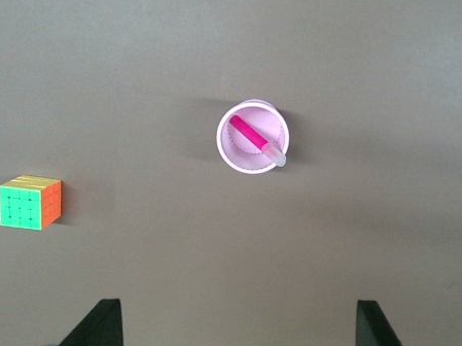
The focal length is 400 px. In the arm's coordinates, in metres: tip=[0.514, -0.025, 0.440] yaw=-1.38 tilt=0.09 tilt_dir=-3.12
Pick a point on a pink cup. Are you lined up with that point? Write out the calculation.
Pink cup: at (240, 153)
Spot straight below the gripper: (261, 173)
Gap right in the picture ≈ -0.031 m
Gap up in the picture ≈ 0.016 m
Picture right, in the arm's axes = (cos(yaw), sin(yaw)) = (cos(-1.38), sin(-1.38)) = (0.190, -0.982)
Picture up, in the arm's axes = (-sin(yaw), cos(yaw)) = (0.982, 0.190)
Move = gap right × picture right + gap up × picture up = -0.031 × (0.190, -0.982) + 0.016 × (0.982, 0.190) = (0.010, 0.033) m
Goal = tip + move = (0.514, -0.025) + (0.010, 0.033) = (0.524, 0.008) m
Length of the move = √(0.010² + 0.033²) = 0.034 m
Lined up (within 0.02 m)? 0.034 ≥ 0.02, so no
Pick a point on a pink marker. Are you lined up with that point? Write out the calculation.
Pink marker: at (238, 123)
Spot straight below the gripper: (261, 173)
Gap right in the picture ≈ -0.032 m
Gap up in the picture ≈ 0.060 m
Picture right, in the arm's axes = (cos(yaw), sin(yaw)) = (cos(-1.38), sin(-1.38)) = (0.190, -0.982)
Picture up, in the arm's axes = (-sin(yaw), cos(yaw)) = (0.982, 0.190)
Move = gap right × picture right + gap up × picture up = -0.032 × (0.190, -0.982) + 0.060 × (0.982, 0.190) = (0.053, 0.043) m
Goal = tip + move = (0.514, -0.025) + (0.053, 0.043) = (0.567, 0.018) m
Length of the move = √(0.053² + 0.043²) = 0.068 m
Lined up (within 0.02 m)? 0.068 ≥ 0.02, so no
